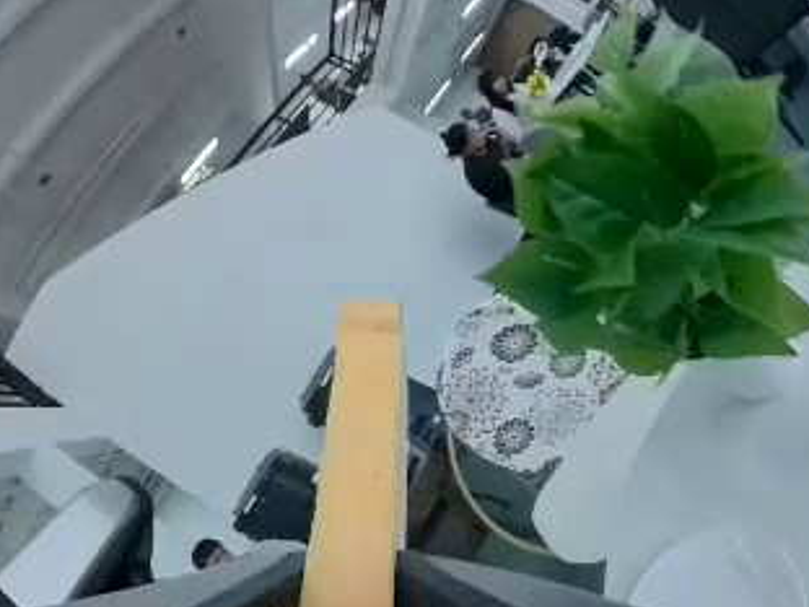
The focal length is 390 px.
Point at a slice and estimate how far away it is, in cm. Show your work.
Position in the image: (353, 481)
Edges: (315, 510), (405, 521)
Size in pixels = √((405 − 315)² + (521 − 510)²) = 91 px
Physical size ≈ 2.5 cm
Depth = focal length × physical size ÷ size in pixels = 390 × 2.5 ÷ 91 = 10.7 cm
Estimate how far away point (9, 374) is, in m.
2.890
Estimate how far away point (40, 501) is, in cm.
255.3
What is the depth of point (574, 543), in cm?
57.9
